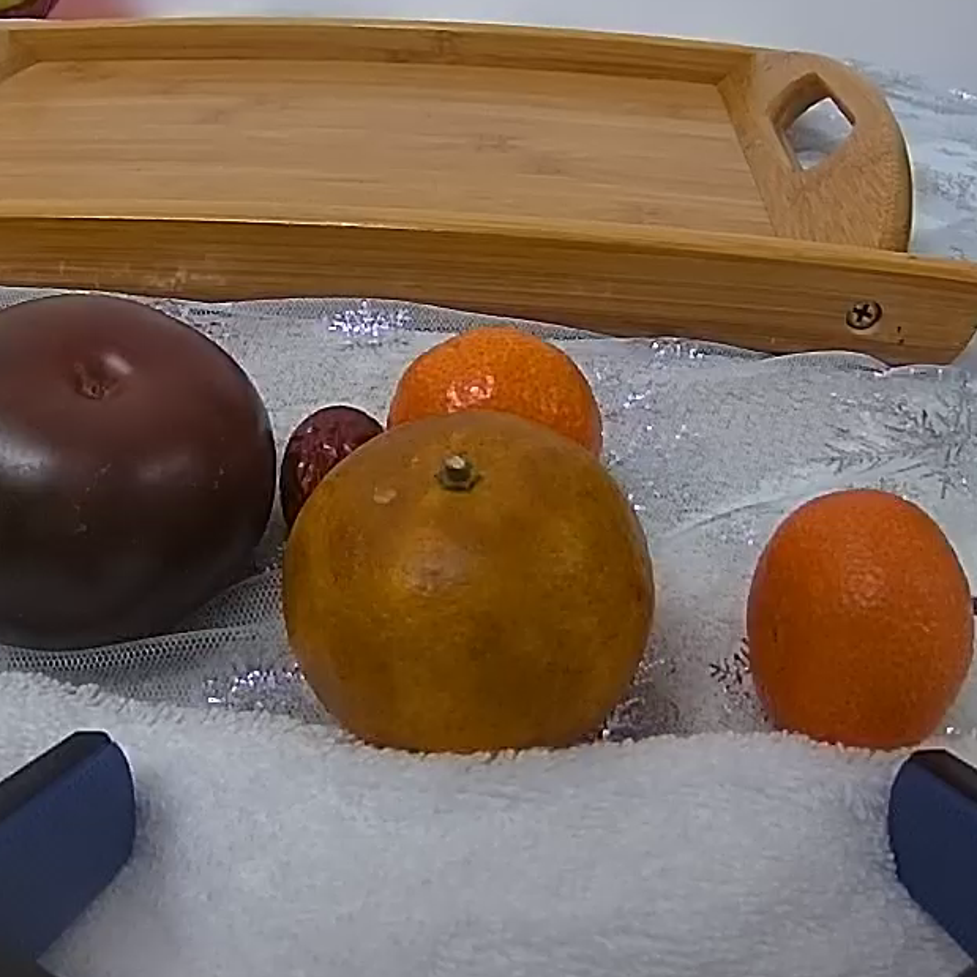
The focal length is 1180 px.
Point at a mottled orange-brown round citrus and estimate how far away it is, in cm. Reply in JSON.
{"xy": [469, 580], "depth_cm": 15.1}
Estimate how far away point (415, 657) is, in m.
0.151
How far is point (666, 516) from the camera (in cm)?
22.0
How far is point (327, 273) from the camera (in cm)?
26.2
